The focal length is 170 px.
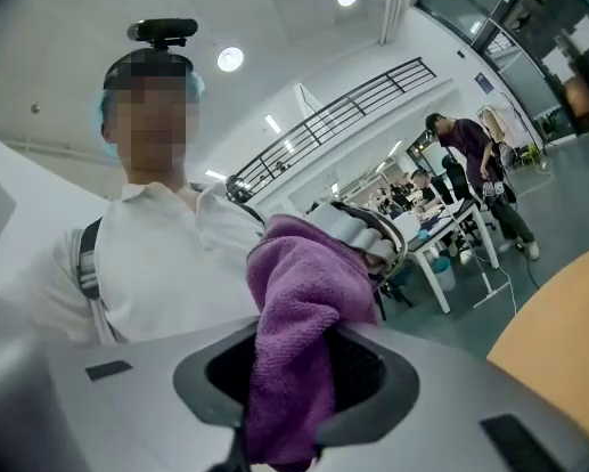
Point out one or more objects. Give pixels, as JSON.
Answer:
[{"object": "purple cloth", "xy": [308, 274]}]

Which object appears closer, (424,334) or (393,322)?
(424,334)

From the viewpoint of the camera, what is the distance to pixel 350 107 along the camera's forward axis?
3.293 meters

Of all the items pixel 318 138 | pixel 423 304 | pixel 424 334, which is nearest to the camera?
pixel 424 334

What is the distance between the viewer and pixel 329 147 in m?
3.230

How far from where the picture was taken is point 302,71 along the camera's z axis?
3.387 metres

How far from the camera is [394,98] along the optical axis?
272.9cm

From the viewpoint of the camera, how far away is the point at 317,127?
376.8cm

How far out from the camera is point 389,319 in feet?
5.481

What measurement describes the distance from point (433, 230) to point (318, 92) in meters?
4.258

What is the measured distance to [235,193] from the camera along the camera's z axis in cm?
404.7

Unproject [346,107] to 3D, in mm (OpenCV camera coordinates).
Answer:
(1222, -3026, 3362)

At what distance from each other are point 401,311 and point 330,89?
4799mm

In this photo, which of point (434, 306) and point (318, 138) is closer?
point (434, 306)

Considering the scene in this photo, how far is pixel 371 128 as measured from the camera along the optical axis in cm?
303.6

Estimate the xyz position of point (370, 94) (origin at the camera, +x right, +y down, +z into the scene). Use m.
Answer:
(1.779, -3.338, 3.107)

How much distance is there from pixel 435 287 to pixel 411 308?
51.8cm

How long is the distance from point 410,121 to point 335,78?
214.8 cm
